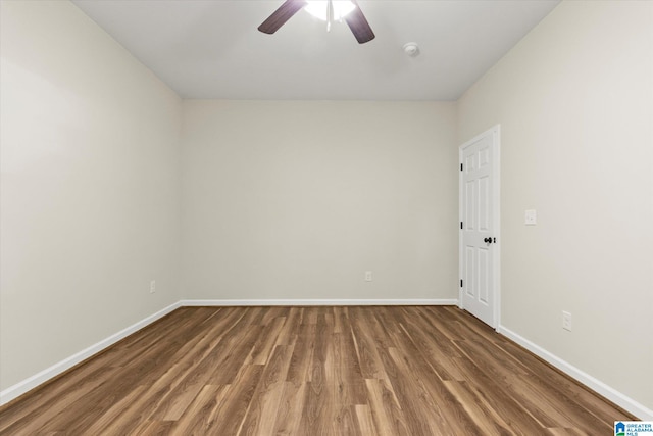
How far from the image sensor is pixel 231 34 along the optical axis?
8.78 feet

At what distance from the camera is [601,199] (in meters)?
1.95

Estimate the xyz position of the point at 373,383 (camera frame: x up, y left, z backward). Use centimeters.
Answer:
(-109, -31, -202)

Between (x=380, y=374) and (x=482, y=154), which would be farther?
(x=482, y=154)

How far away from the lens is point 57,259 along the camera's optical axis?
2.17 meters

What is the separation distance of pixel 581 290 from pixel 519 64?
202cm

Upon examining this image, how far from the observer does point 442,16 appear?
2455 millimetres

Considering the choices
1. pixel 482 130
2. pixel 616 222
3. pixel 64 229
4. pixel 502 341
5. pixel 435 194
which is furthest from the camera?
pixel 435 194

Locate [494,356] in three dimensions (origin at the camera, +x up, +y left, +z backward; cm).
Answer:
(-112, -135, -246)

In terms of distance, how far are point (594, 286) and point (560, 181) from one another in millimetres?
785

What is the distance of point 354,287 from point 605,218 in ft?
8.97

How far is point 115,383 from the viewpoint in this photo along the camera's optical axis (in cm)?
204

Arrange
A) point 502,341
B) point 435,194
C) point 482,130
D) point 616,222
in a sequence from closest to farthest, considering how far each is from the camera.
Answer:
point 616,222 → point 502,341 → point 482,130 → point 435,194

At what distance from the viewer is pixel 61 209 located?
2.21 meters

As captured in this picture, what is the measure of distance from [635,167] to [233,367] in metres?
2.87

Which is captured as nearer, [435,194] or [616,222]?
[616,222]

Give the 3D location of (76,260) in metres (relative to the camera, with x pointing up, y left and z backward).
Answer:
(-0.33, 1.92, -2.34)

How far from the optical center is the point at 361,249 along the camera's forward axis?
4.11 m

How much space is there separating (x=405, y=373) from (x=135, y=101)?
351cm

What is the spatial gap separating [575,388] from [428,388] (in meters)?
0.98

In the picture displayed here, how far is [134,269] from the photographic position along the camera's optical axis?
3.09m

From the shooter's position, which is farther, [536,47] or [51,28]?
[536,47]

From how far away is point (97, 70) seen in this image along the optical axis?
2.58 meters
